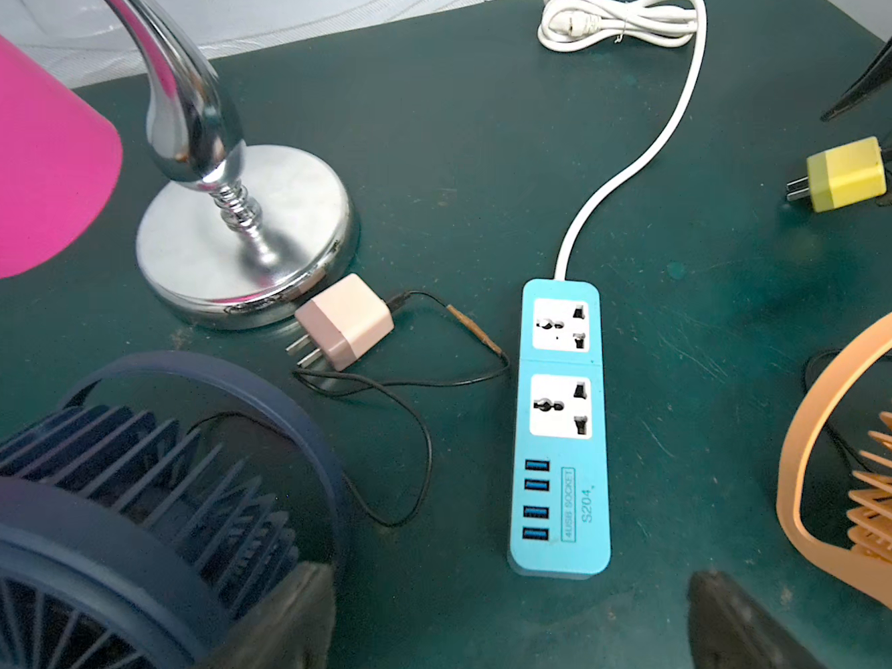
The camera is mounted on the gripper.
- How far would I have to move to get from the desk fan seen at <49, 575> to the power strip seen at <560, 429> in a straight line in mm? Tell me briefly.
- ~191 mm
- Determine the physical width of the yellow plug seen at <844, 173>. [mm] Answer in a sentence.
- I'd estimate 40 mm.
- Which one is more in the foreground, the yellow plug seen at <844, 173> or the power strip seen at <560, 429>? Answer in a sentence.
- Pretty sure it's the power strip.
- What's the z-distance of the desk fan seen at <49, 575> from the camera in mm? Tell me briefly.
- Roughly 121 mm.
